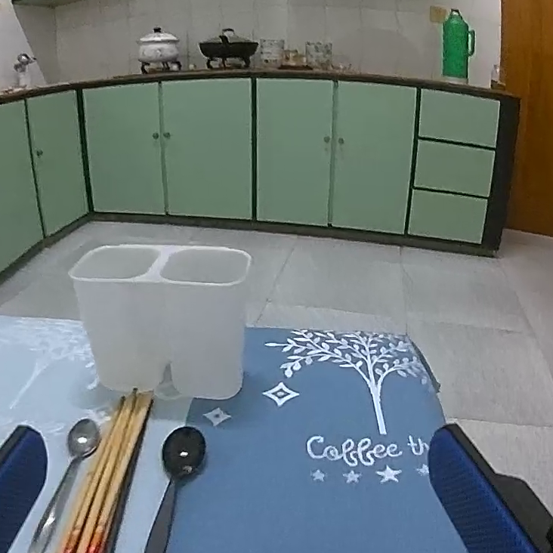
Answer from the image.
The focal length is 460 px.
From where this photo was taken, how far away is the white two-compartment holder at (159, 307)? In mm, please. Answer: The camera sees the white two-compartment holder at (159, 307) at a depth of 381 mm.
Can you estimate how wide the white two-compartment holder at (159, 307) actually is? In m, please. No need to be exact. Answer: The real-world width of the white two-compartment holder at (159, 307) is close to 0.15 m.
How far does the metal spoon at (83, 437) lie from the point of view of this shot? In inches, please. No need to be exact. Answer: The metal spoon at (83, 437) appears at a camera distance of 14 in.
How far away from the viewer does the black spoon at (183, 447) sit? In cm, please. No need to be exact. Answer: From where the picture was taken, the black spoon at (183, 447) is about 35 cm away.
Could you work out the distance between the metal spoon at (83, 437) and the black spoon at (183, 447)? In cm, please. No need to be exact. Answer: The distance from the metal spoon at (83, 437) to the black spoon at (183, 447) is 9 cm.
